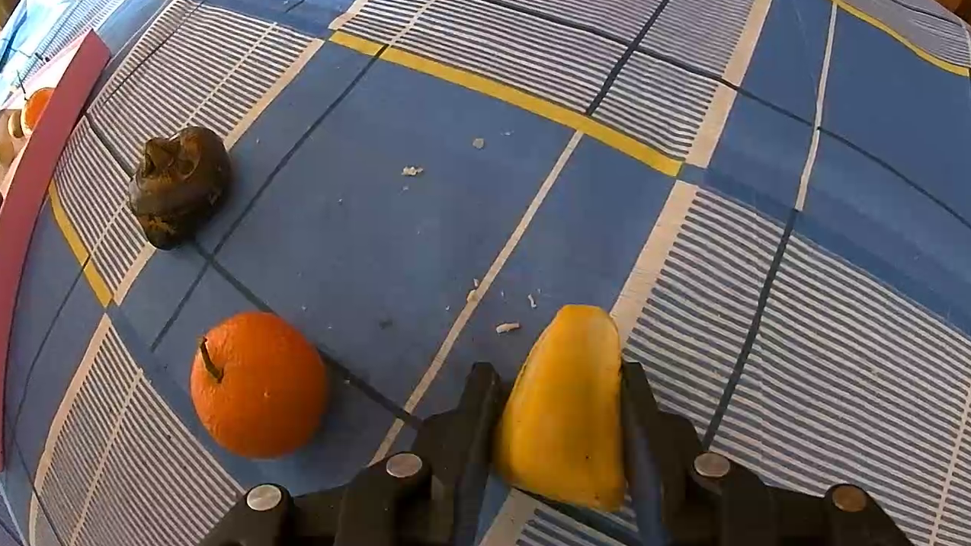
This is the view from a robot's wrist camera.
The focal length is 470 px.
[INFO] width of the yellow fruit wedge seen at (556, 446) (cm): 2.5
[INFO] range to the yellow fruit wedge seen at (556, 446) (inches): 3.6
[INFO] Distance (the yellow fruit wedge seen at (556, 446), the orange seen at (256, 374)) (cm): 7.2
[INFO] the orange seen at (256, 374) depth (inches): 3.6
